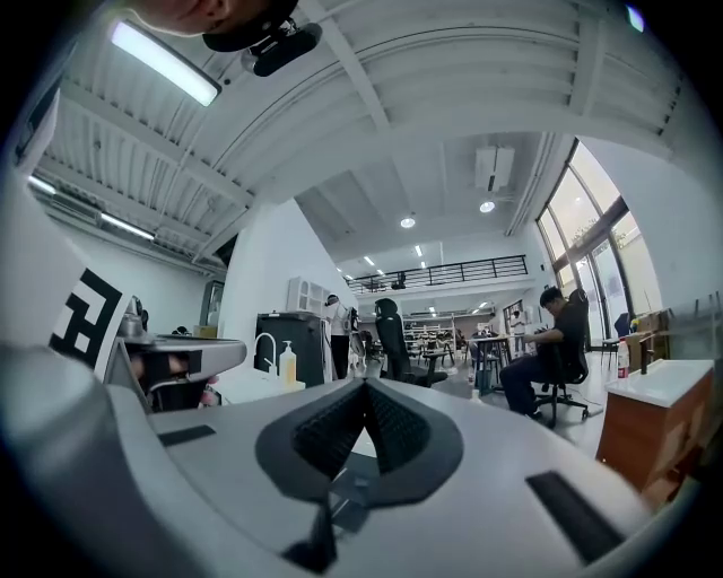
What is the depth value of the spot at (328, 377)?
1.68 m or so.
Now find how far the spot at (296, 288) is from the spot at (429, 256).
I'd say 6.26 m.
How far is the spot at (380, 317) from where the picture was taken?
Roughly 1.63 m.
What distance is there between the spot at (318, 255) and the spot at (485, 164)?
Estimated: 5.36 m.
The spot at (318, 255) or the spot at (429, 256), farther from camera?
The spot at (429, 256) is further.
